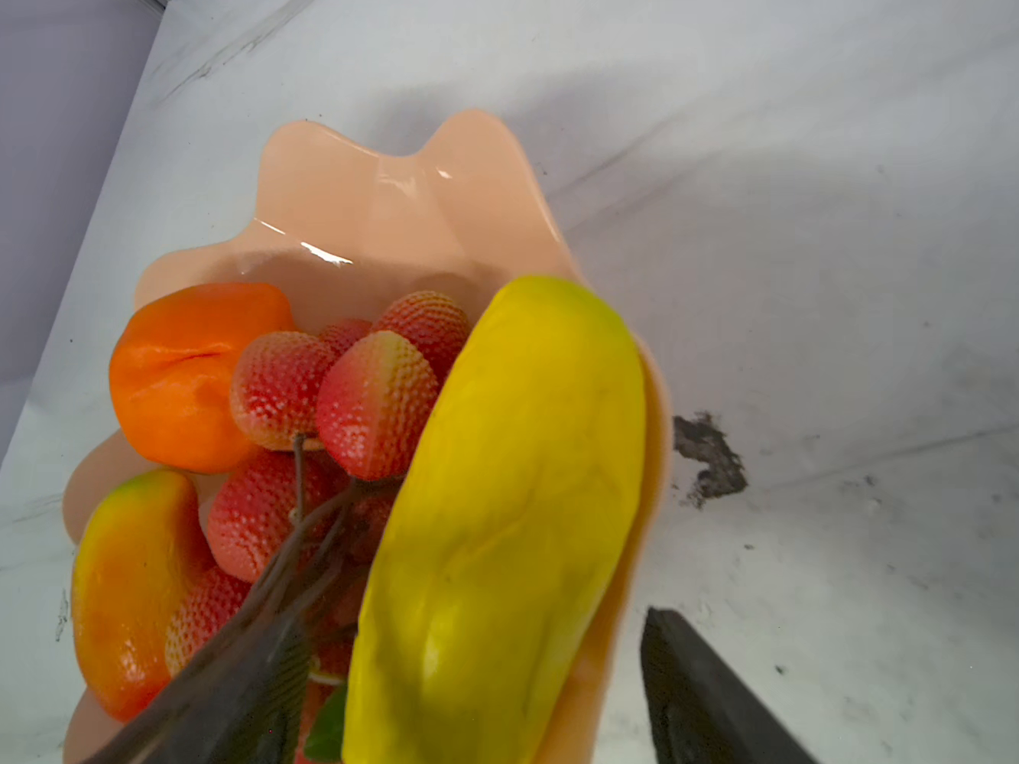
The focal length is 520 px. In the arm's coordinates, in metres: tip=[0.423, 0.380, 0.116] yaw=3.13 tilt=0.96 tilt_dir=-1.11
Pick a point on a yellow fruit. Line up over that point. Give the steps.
Yellow fruit: pixel (506, 521)
Spot straight below the gripper: (462, 639)
Offset right in the image ≈ 0.013 m
Offset up in the image ≈ 0.018 m
Image right, in the arm's axes = (cos(yaw), sin(yaw)) = (cos(3.13), sin(3.13)) = (-1.000, 0.012)
Image up, in the arm's axes = (-sin(yaw), cos(yaw)) = (-0.012, -1.000)
Move = offset right × image right + offset up × image up = 0.013 × (-1.000, 0.012) + 0.018 × (-0.012, -1.000) = (-0.013, -0.018) m
Goal = tip + move = (0.423, 0.380) + (-0.013, -0.018) = (0.410, 0.362) m
Distance to move = √((-0.013)² + (-0.018)²) = 0.022 m
Lined up to begin with (within 0.02 m)? 0.022 ≥ 0.02, so no
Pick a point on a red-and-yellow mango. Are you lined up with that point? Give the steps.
Red-and-yellow mango: pixel (131, 577)
Spot straight below the gripper: (462, 639)
Offset right in the image ≈ -0.140 m
Offset up in the image ≈ 0.005 m
Image right, in the arm's axes = (cos(yaw), sin(yaw)) = (cos(3.13), sin(3.13)) = (-1.000, 0.012)
Image up, in the arm's axes = (-sin(yaw), cos(yaw)) = (-0.012, -1.000)
Move = offset right × image right + offset up × image up = -0.140 × (-1.000, 0.012) + 0.005 × (-0.012, -1.000) = (0.140, -0.007) m
Goal = tip + move = (0.423, 0.380) + (0.140, -0.007) = (0.563, 0.373) m
Distance to move = √(0.140² + (-0.007)²) = 0.140 m
Lined up (within 0.02 m)? 0.140 ≥ 0.02, so no
